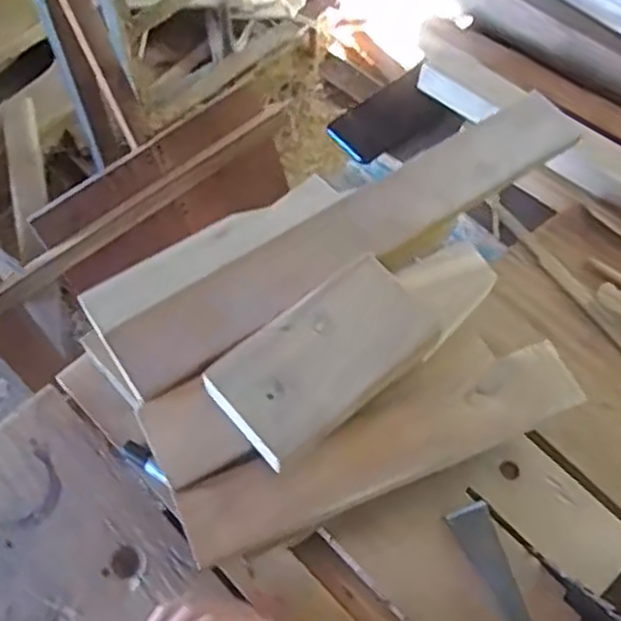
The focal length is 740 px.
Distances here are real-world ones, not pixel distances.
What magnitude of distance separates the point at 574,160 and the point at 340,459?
0.470 meters

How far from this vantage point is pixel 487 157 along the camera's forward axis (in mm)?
711

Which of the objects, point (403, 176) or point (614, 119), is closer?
point (403, 176)

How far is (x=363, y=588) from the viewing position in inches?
24.23

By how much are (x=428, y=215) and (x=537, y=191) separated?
0.691ft

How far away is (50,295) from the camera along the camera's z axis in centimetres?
134.5

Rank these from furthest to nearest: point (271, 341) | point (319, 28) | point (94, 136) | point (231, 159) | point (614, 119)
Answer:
point (319, 28) > point (94, 136) > point (231, 159) > point (614, 119) > point (271, 341)

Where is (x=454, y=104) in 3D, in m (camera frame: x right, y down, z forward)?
(0.171, -0.245, 0.918)

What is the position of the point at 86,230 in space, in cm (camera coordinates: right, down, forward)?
(-41.1, -14.6, 135.6)

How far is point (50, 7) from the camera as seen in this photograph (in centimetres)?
124.7

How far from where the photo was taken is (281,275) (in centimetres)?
62.6

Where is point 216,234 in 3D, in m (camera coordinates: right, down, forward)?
(-0.087, -0.069, 0.685)

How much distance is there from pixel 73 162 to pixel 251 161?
0.765 m

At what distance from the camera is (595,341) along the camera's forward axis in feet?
2.476

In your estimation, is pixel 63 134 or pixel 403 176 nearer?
pixel 403 176

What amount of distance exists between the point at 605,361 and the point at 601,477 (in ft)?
0.391

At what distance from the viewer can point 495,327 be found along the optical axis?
75.5 centimetres

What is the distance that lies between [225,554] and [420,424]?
185 millimetres

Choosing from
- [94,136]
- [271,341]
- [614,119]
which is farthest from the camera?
[94,136]

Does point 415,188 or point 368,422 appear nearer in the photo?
point 368,422

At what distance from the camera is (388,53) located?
7.320ft

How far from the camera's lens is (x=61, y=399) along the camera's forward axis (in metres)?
0.676

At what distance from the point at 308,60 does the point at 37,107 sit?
723 millimetres
